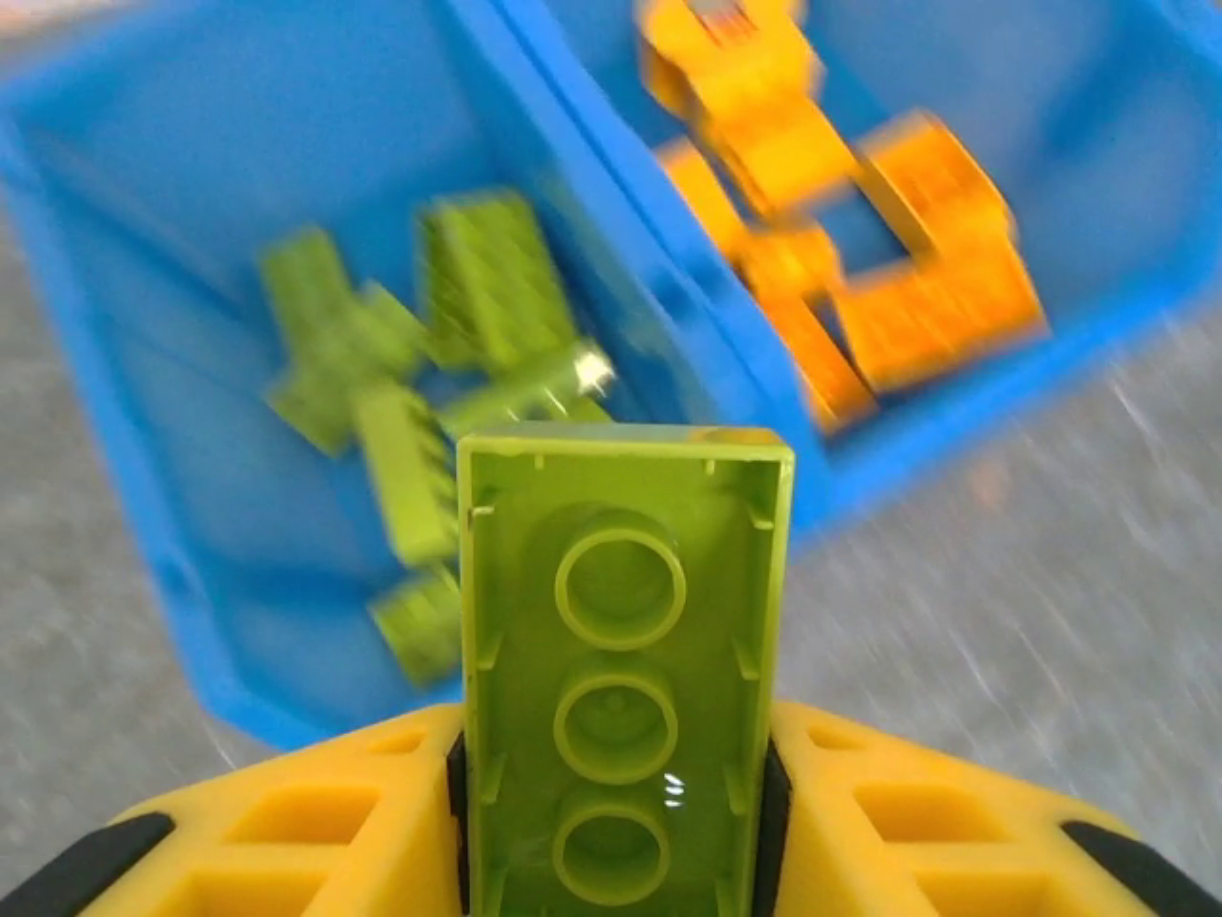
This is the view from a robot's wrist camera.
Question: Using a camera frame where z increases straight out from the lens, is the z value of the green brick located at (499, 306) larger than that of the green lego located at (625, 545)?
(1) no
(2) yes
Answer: 2

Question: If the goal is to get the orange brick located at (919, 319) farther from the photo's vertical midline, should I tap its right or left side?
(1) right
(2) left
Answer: 2

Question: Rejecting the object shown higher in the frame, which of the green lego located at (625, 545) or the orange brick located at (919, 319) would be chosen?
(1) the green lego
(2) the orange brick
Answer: 1

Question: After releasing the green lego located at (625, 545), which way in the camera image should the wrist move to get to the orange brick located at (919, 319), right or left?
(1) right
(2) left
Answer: 1

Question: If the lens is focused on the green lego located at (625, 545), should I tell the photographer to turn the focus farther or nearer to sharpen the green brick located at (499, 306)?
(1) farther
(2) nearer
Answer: 1

